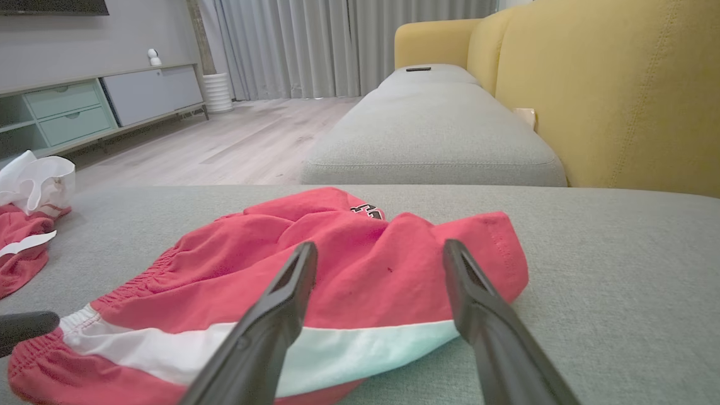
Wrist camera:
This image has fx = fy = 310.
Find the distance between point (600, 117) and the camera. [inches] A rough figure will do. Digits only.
21
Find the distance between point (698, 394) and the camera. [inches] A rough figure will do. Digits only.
6
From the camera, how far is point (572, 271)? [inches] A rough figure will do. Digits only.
9
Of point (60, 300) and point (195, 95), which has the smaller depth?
point (60, 300)
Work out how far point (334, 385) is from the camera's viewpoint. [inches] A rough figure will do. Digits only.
6
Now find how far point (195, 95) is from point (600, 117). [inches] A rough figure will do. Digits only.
123
